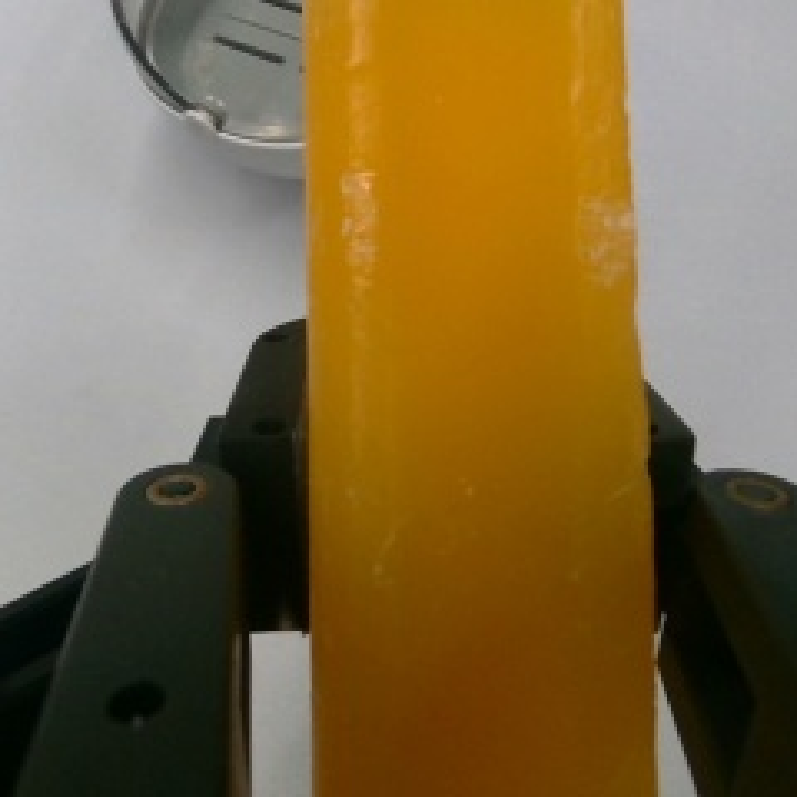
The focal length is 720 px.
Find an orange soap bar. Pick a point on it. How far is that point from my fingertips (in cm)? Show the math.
Where the fingertips would meet: at (410, 367), depth ≈ 10.8 cm
Orange soap bar: at (483, 499), depth ≈ 7.2 cm
Ahead = object depth - fingertip depth = 7.2 - 10.8 = -3.6 cm
Right of the fingertips ≈ 0.6 cm
Down from the fingertips ≈ 1.5 cm
Total distance = sqrt(ahead^2 + right^2 + down^2) = sqrt((-3.6)^2 + 0.6^2 + 1.5^2) = 3.9 cm
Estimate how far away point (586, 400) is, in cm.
7.3
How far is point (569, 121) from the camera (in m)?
0.075
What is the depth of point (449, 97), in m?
0.075
